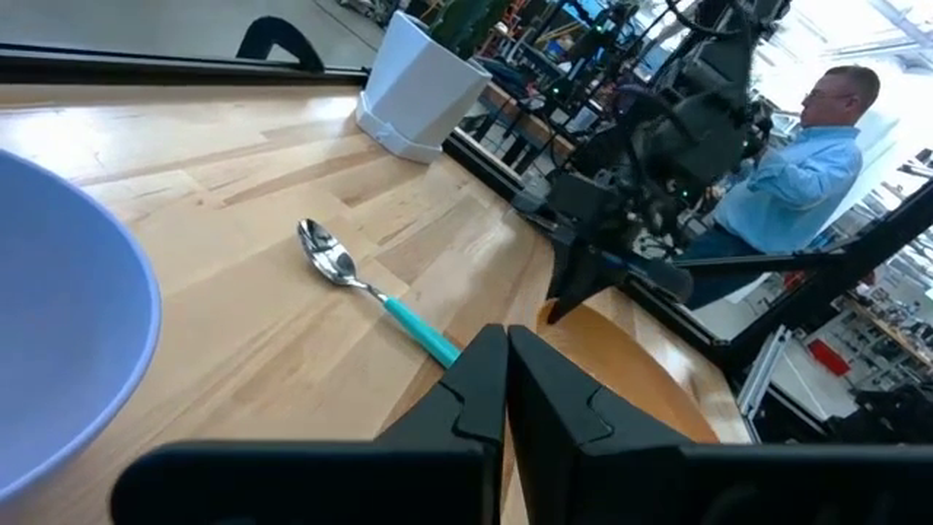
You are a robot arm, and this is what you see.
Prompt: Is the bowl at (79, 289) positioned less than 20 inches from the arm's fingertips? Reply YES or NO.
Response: YES

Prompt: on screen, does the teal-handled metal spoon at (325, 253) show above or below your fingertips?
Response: above

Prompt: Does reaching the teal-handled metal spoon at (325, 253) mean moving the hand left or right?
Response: left

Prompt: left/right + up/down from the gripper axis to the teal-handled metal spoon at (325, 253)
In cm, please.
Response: 11.7 left; 5.4 down

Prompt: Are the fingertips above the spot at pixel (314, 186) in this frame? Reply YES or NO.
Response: NO

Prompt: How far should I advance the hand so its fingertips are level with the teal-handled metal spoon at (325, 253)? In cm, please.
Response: 23.4

